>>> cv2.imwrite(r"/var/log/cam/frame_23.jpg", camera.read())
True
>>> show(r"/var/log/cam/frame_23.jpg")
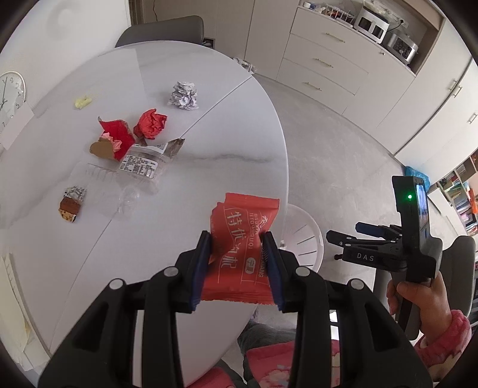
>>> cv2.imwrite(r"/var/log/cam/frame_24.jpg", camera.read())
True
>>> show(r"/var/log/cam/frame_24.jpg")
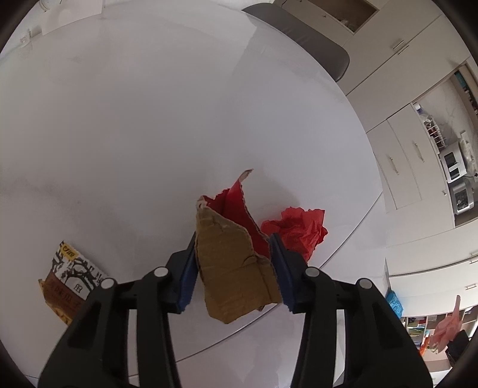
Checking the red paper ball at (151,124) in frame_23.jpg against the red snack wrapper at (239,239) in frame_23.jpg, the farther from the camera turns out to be the red paper ball.
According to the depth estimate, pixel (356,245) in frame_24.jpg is 220mm from the camera.
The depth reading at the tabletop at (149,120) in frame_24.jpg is 160mm.
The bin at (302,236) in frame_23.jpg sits 574mm from the camera.
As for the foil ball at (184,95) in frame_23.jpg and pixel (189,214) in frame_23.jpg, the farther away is the foil ball at (184,95) in frame_23.jpg.
